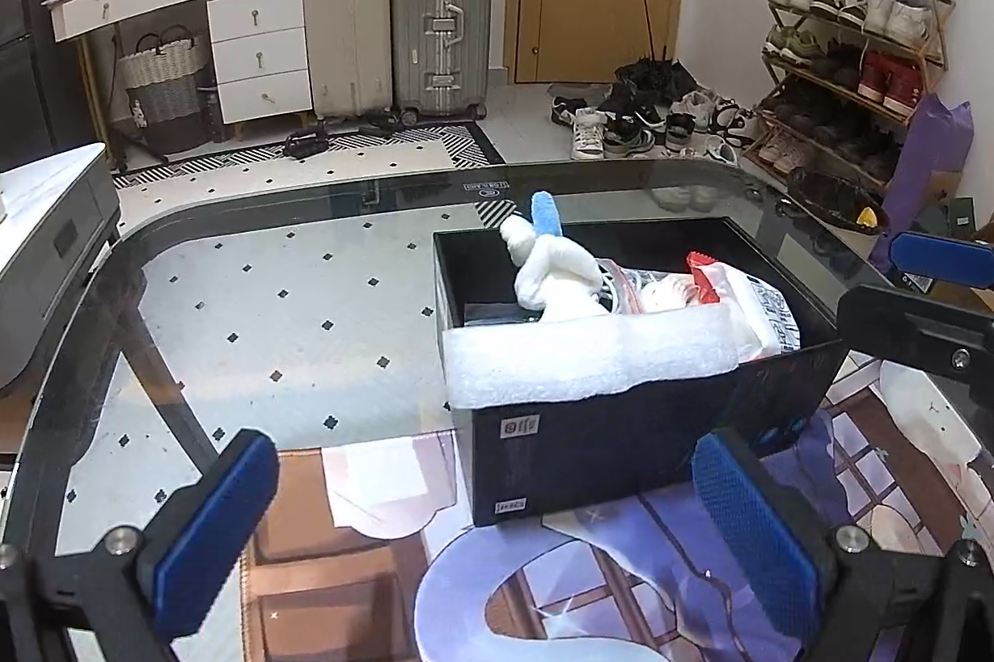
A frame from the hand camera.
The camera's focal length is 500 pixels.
Q: depth of the white foam block located at [564, 362]
A: 5.3 inches from the camera.
Q: Not the length, the width: how wide is the white foam block located at [564, 362]?
A: roughly 0.9 inches
Q: Compare the white plush toy with the black box located at [532, 460]: which one is closer to the camera?
A: Pretty sure it's the black box.
Q: How far off is the blue ear from whoever took this picture?
A: It's 9.1 inches away.
Q: How far is the white foam block located at [564, 362] located from the white plush toy located at [560, 278]?
A: They're about 2.8 inches apart.
